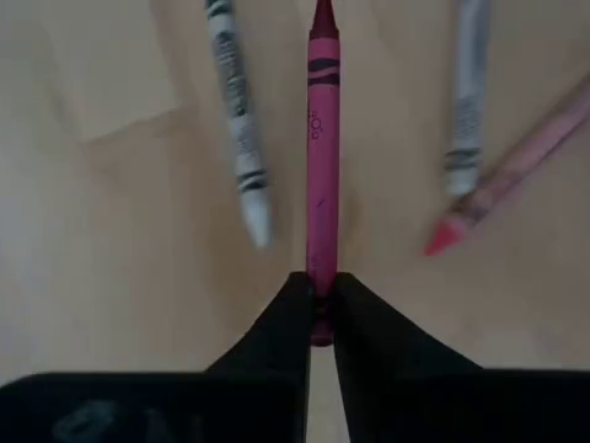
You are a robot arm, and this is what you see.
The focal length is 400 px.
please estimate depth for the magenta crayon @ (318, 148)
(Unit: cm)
about 9.0 cm
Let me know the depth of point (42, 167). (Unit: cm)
about 15.2 cm
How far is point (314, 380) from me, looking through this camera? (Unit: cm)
about 14.9 cm
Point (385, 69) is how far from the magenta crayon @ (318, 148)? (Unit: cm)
about 6.4 cm
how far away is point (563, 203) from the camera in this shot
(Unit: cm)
about 13.5 cm
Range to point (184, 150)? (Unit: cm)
about 14.6 cm
